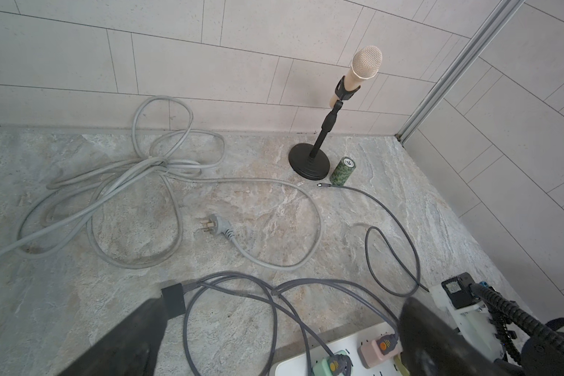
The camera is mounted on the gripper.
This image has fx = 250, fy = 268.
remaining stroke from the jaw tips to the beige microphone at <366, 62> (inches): 14.7
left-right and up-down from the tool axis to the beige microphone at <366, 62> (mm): right: 141 and up: 48
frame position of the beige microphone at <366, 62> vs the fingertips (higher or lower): higher
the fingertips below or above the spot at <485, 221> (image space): below
